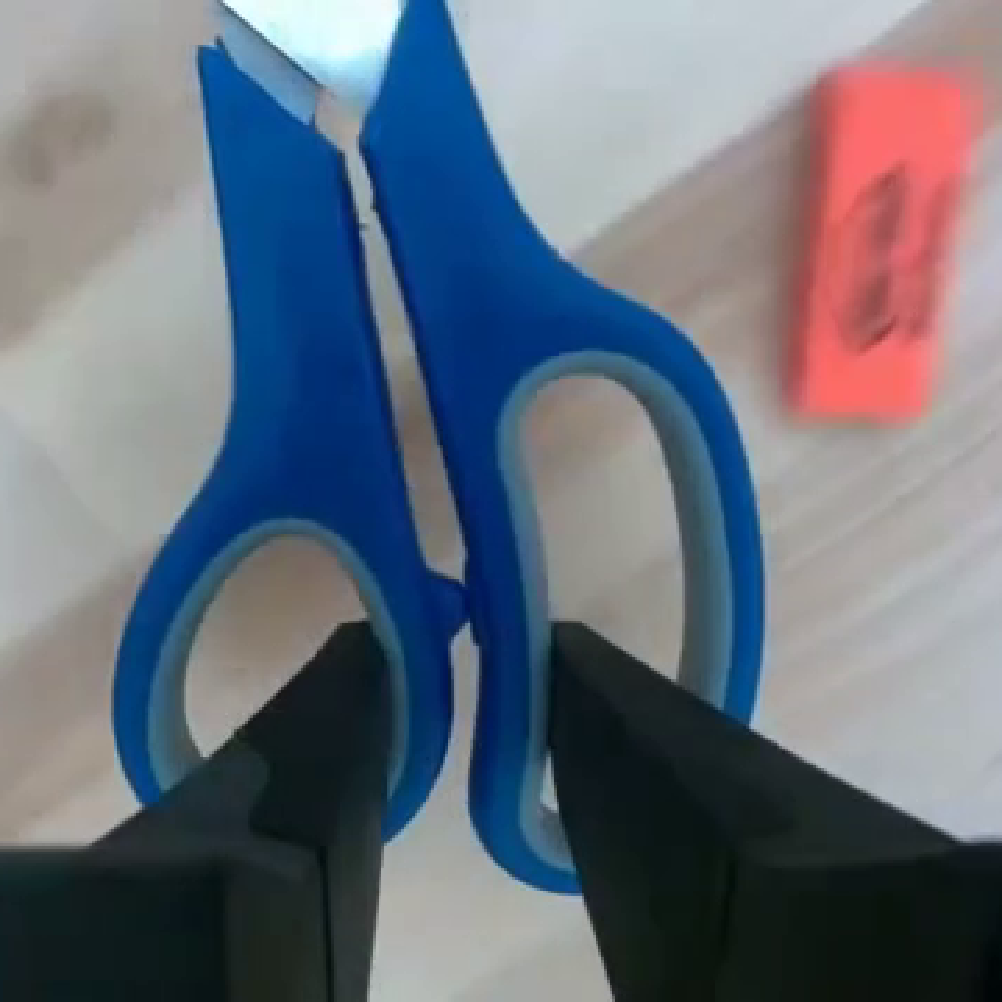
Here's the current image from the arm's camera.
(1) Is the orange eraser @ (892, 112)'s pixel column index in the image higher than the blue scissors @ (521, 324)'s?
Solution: Yes.
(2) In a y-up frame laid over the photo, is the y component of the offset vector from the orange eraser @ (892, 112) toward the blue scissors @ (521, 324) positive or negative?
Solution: Negative.
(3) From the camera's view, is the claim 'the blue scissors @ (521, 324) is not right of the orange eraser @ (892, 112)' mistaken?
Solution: No.
